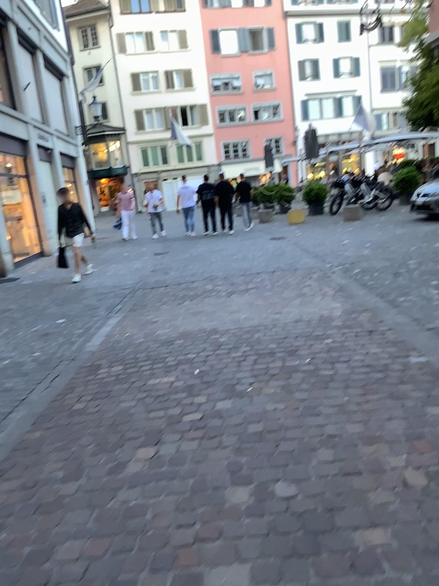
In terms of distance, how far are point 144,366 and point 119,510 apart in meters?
1.80

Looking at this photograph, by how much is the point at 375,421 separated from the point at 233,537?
1.06 m

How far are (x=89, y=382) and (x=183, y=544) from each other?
2.06 m

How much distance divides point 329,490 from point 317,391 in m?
0.99

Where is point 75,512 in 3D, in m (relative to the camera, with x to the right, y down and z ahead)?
(-0.60, 0.94, 2.02)

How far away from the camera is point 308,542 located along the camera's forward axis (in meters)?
1.67

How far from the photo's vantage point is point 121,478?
2.22 m

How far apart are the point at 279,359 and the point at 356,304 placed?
1680mm

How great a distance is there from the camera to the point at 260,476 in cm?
209

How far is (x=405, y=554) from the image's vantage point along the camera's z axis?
158 cm

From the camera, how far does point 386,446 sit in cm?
221

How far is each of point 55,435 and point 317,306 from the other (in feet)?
9.58

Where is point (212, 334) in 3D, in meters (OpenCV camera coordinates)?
(-0.05, 0.43, 4.34)

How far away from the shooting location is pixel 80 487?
86.7 inches

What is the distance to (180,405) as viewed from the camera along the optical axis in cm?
294

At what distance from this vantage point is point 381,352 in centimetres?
347

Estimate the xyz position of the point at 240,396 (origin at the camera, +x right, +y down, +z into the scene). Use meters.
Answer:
(0.13, 0.67, 2.96)

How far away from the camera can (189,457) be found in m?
2.32
